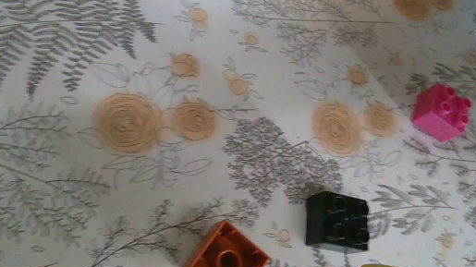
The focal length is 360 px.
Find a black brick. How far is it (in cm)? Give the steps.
Position in the image: (337, 220)
Opposite edges: (306, 217), (367, 223)
Size in the image = √((367 - 306)² + (223 - 217)²) = 61 px
Real size ≈ 3.6 cm
Distance from the camera = focal length × real size / size in the image = 360 × 3.6 / 61 = 21.2 cm
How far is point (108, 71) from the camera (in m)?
0.223
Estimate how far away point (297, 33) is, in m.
0.277
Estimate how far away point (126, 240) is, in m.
0.193
